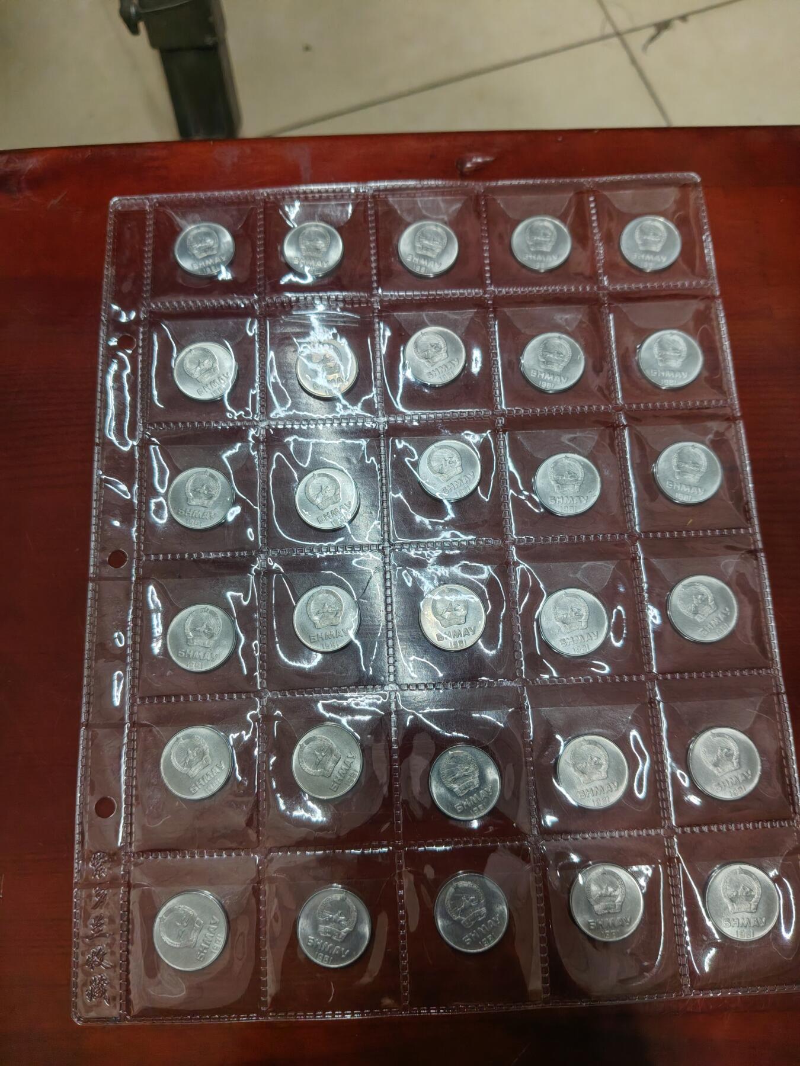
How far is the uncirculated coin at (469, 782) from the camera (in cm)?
22.3
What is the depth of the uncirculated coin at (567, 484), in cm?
24.5
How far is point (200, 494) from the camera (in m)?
0.242
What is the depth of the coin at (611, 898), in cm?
21.5
